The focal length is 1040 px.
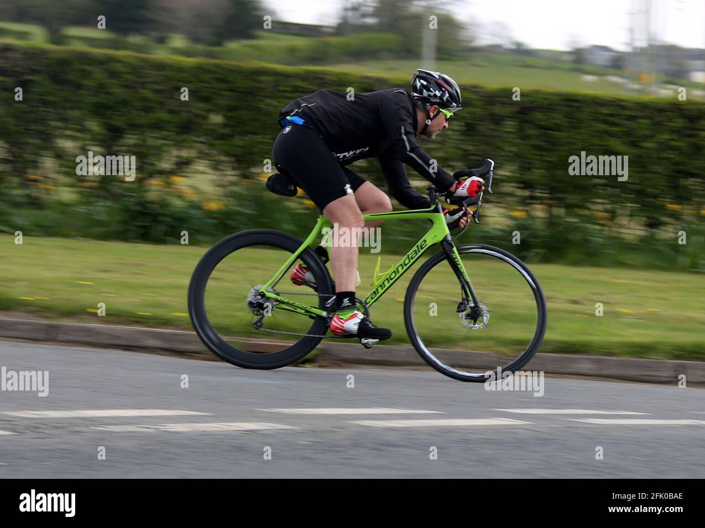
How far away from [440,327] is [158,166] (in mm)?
7249

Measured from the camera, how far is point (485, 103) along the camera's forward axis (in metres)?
13.5

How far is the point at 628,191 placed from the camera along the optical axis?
542 inches

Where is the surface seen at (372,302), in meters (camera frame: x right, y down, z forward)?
(0.13, 0.26, 6.95)

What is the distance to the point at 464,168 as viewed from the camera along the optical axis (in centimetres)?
1348

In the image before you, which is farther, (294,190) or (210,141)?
(210,141)

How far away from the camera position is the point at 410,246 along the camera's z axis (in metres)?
12.1

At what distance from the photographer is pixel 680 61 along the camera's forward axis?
107 ft

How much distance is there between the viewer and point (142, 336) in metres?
7.84

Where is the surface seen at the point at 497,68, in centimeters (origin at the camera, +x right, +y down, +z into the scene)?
(614, -825, 4388)

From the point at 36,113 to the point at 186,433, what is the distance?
9.19 m

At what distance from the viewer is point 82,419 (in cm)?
521

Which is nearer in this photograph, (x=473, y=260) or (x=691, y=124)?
(x=473, y=260)

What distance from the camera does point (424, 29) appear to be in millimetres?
38722

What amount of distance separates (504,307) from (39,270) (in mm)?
5244

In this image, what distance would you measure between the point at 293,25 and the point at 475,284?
1344 inches

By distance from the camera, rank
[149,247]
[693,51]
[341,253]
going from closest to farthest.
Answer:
1. [341,253]
2. [149,247]
3. [693,51]

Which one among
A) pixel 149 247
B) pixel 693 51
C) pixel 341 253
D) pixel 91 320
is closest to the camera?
pixel 341 253

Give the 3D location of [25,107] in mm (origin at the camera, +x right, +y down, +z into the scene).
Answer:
(-4129, -1974, 13135)

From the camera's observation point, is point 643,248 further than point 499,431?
Yes

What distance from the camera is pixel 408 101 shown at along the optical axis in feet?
21.9

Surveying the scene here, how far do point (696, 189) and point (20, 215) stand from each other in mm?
8796

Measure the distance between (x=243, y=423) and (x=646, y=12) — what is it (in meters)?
16.4
